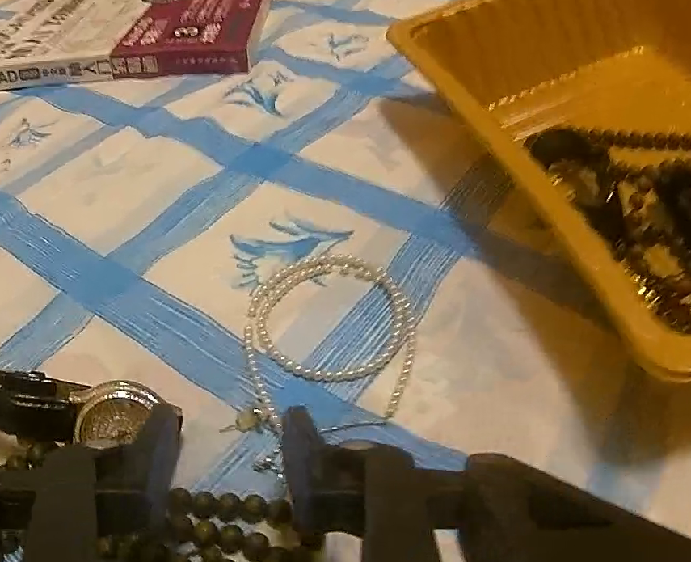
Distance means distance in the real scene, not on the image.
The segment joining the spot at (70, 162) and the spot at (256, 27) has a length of 8 in.
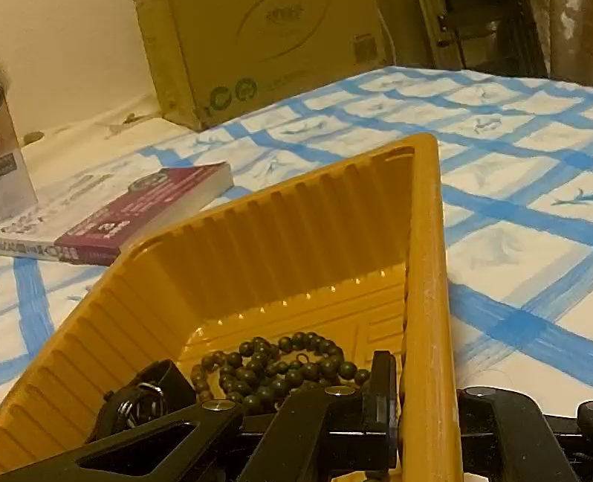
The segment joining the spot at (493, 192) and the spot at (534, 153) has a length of 4 in.
